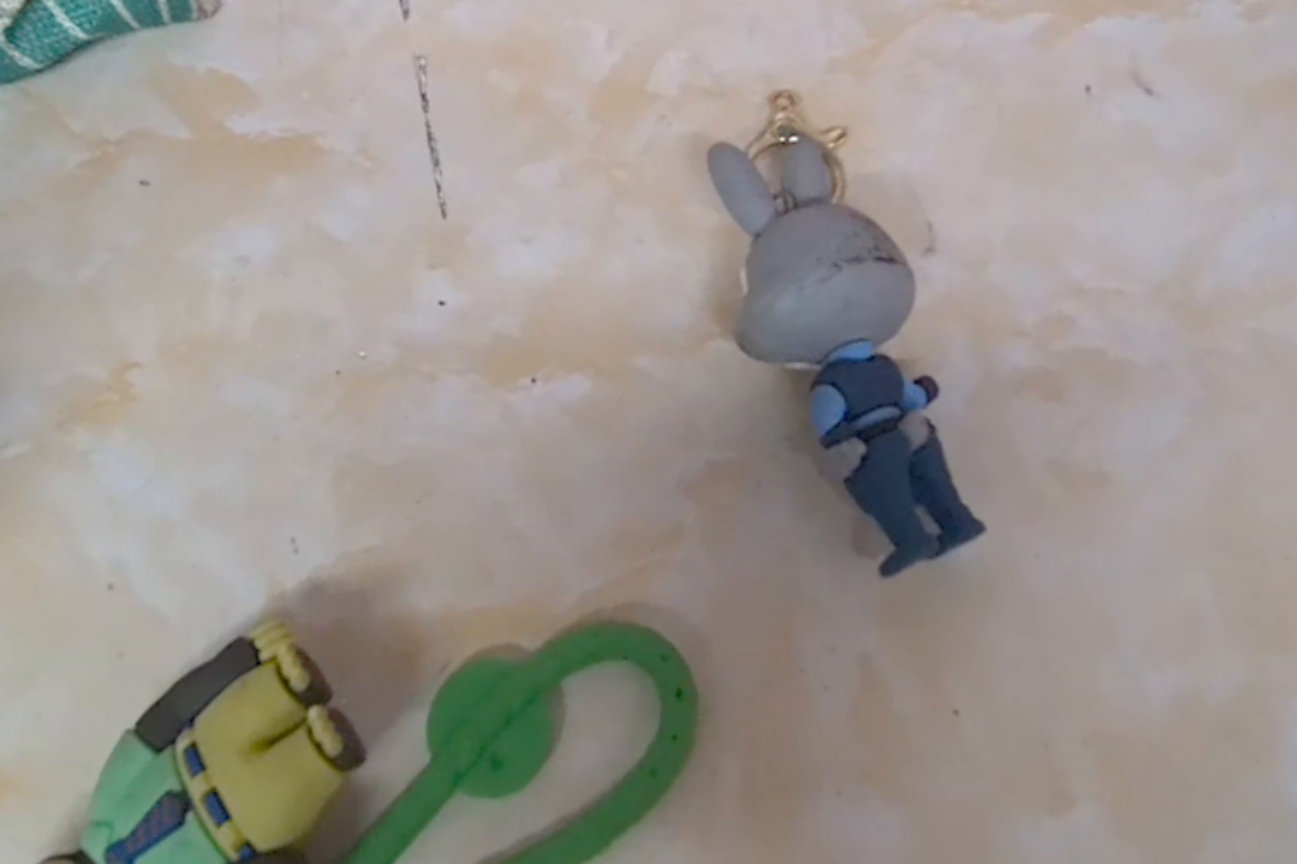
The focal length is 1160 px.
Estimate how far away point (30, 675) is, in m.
0.221
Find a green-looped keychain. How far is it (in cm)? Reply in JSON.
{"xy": [495, 713], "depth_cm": 20.6}
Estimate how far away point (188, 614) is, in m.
0.224
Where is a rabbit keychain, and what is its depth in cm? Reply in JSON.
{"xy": [827, 275], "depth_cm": 21.1}
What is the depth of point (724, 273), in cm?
24.6
